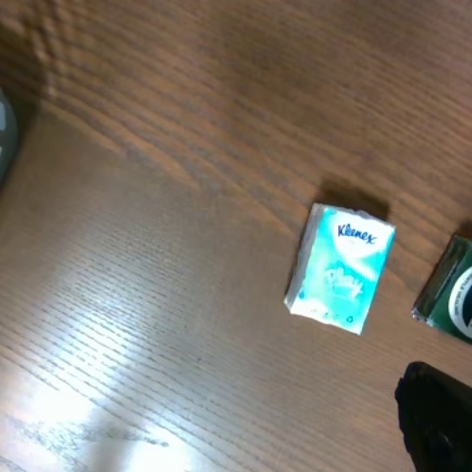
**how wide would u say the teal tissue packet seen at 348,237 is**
~53 millimeters

